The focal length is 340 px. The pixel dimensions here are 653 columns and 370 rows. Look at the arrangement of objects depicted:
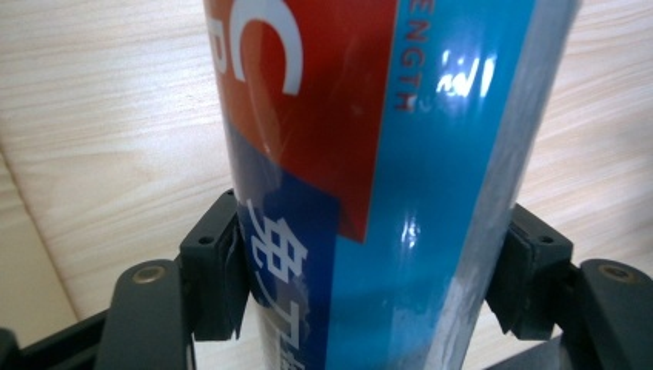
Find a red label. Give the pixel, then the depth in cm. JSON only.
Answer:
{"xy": [370, 116], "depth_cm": 4.6}

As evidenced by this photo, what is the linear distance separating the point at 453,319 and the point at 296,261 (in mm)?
34

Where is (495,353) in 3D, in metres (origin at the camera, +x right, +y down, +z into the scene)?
(0.156, 0.156, 0.307)

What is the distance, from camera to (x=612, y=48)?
0.291 meters

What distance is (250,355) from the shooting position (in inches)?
9.72

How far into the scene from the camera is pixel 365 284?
0.191 feet

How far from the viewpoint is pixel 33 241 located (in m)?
0.202

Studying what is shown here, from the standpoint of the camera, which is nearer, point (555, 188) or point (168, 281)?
point (168, 281)

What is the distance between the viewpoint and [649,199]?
0.331 m

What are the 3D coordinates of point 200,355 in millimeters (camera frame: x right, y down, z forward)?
(-90, 121, 237)

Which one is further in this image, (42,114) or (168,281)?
(42,114)

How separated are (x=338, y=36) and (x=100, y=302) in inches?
9.71

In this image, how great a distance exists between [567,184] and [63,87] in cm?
39.2

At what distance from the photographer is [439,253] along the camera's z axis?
5.7cm

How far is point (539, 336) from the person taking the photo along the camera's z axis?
0.073 m

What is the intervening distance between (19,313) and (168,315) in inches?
9.00

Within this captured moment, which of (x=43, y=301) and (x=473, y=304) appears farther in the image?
(x=43, y=301)

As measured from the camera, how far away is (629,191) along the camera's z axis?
32.3cm
